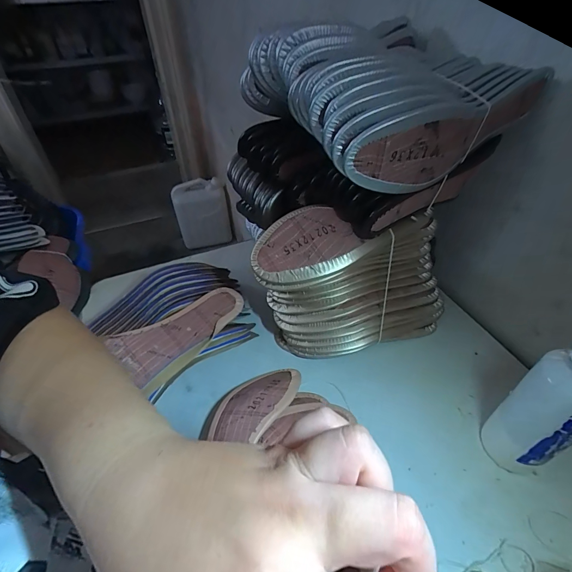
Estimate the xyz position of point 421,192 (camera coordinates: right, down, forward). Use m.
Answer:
(0.124, -0.086, 0.310)

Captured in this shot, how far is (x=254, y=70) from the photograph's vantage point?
0.338 meters

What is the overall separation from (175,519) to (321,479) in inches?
2.28

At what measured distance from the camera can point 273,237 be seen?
1.121 ft

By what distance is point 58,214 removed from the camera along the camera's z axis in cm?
74.9

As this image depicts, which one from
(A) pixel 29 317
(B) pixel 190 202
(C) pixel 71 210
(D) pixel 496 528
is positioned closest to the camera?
(A) pixel 29 317

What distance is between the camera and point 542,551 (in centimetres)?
29.6

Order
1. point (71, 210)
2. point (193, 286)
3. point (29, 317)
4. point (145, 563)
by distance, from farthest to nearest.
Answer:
point (71, 210), point (193, 286), point (29, 317), point (145, 563)

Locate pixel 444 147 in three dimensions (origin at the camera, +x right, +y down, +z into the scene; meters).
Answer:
(0.121, -0.105, 0.258)

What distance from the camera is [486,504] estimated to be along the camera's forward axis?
324 millimetres

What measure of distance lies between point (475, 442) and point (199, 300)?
358mm

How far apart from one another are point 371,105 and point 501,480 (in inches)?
14.55

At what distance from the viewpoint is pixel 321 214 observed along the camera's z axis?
341 millimetres

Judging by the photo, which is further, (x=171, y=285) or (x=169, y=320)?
(x=171, y=285)

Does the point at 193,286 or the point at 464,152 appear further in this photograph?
the point at 193,286

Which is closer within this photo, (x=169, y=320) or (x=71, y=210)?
(x=169, y=320)

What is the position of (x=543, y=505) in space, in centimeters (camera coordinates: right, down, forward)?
(24.3, 20.7, 32.0)

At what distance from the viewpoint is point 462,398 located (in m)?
0.395

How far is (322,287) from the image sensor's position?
385mm

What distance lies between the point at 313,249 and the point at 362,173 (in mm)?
92

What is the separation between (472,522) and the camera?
315 millimetres

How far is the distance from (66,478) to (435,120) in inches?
11.87

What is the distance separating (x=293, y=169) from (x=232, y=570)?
32.5 centimetres
